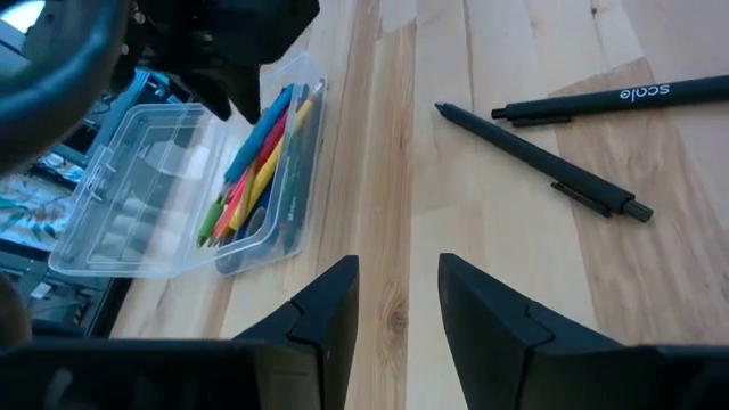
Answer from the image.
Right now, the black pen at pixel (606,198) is 10.5 centimetres from the gripper tips.
